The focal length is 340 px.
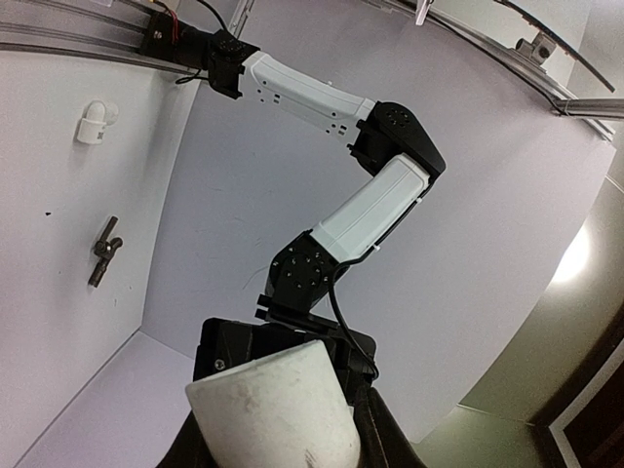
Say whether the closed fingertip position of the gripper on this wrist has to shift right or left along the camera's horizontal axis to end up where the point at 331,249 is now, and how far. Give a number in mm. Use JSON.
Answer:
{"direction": "right", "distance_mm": 24}

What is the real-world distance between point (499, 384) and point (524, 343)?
239 mm

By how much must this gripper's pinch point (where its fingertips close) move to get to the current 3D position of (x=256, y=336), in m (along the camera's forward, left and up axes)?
(0.105, 0.032, -0.011)

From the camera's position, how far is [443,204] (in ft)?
2.253

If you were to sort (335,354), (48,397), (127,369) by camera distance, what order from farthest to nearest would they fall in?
(127,369) > (48,397) > (335,354)

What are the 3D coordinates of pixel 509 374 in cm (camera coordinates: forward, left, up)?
(123.5, -92.3, -63.2)

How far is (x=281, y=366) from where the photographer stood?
72 millimetres

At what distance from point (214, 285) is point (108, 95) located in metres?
0.548

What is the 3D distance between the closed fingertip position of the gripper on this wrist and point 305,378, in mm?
27

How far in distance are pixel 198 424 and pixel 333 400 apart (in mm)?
34

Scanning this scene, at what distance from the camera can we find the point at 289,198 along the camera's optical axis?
731mm

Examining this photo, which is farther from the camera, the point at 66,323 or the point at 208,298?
the point at 208,298

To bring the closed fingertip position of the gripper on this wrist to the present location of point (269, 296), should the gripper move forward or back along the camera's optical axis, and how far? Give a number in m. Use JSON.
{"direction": "forward", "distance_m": 0.220}

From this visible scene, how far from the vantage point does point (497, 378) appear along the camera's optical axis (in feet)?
4.090

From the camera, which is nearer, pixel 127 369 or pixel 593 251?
pixel 127 369

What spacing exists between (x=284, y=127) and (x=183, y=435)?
668mm

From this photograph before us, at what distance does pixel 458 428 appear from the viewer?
116.1cm

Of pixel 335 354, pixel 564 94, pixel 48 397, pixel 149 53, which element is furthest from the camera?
pixel 564 94

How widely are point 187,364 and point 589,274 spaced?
5.065 ft

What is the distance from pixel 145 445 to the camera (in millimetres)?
626

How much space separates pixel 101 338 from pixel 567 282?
1592 mm

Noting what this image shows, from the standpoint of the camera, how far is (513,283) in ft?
2.355

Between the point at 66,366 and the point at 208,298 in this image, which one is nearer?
the point at 66,366

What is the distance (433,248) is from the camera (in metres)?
0.722

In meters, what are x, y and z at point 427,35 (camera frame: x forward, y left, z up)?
(0.576, -0.252, 0.408)

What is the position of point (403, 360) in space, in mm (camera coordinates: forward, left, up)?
(833, -263, -336)

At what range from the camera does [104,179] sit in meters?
0.483
